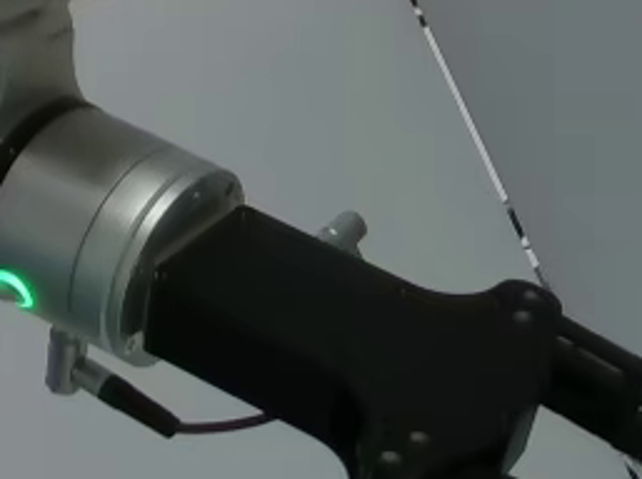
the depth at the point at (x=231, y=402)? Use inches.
35.4 in.
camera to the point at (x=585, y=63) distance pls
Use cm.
84.1 cm.
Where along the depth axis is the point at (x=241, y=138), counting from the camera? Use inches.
36.7 in.
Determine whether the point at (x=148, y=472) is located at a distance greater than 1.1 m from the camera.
No.
